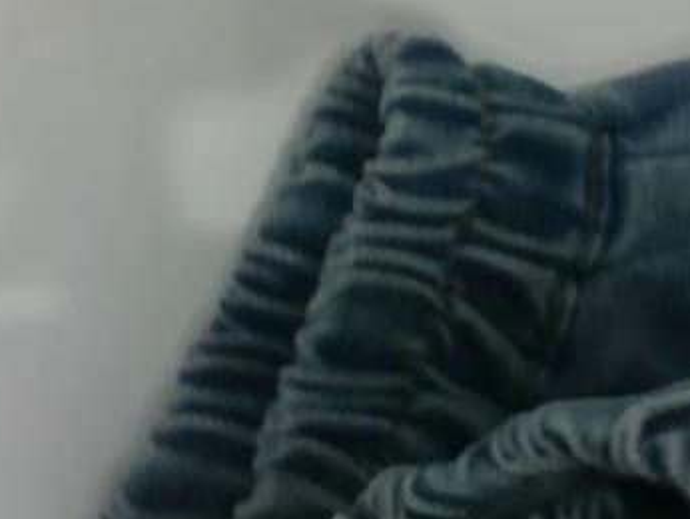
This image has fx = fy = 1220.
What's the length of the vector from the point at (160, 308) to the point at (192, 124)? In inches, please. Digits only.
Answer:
1.1
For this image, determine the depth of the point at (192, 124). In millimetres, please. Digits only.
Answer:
187
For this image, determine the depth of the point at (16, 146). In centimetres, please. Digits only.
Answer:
18.1
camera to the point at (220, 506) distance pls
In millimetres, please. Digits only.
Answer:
182
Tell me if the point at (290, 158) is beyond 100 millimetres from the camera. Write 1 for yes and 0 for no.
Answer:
1
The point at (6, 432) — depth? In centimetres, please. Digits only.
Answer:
18.0
